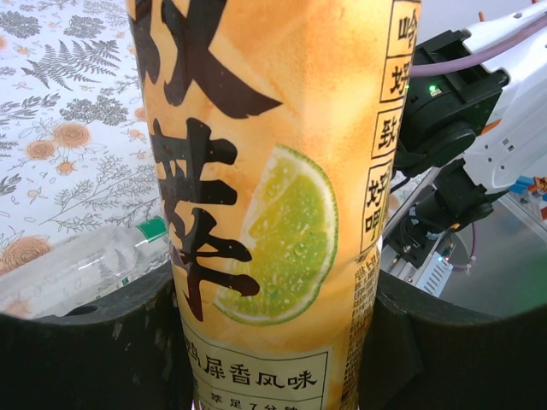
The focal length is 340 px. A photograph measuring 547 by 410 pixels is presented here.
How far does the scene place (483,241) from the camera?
64.0cm

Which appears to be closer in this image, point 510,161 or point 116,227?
point 116,227

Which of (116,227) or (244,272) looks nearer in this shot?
(244,272)

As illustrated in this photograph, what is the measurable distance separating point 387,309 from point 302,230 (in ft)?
0.104

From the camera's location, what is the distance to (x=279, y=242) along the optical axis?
0.069 m

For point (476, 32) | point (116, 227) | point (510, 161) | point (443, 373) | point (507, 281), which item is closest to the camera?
point (443, 373)

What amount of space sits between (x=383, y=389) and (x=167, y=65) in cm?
9.0

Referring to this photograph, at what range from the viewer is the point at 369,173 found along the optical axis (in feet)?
0.227

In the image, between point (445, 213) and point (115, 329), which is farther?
point (445, 213)

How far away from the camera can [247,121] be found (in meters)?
0.060

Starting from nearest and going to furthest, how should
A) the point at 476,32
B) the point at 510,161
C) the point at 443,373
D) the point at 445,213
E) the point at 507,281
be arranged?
the point at 443,373 < the point at 476,32 < the point at 510,161 < the point at 445,213 < the point at 507,281

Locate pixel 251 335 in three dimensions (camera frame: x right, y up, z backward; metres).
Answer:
(-0.004, -0.030, -0.079)

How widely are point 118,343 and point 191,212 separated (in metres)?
0.029

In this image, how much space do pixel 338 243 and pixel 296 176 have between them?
0.059ft

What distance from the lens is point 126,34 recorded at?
57.8 cm

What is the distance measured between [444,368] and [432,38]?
26.1cm

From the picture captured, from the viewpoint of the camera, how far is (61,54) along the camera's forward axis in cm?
50.1

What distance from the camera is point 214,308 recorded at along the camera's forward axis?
0.079m

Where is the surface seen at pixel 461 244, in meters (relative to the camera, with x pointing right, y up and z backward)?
(0.352, -0.072, -0.610)

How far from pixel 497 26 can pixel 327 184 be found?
0.868 feet

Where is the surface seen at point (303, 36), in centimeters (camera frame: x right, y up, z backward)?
(0.5, 2.7, -5.4)

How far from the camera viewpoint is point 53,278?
0.338 metres

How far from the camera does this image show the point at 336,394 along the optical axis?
0.091 m
